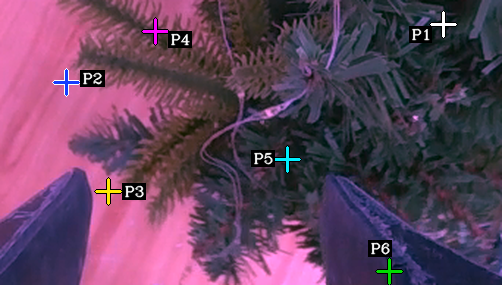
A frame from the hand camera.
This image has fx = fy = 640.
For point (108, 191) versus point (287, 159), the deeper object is point (108, 191).
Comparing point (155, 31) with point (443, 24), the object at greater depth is point (155, 31).
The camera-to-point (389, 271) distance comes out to 9.5 centimeters.
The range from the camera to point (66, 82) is 50.8 centimeters.
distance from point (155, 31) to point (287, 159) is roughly 6.1 centimeters
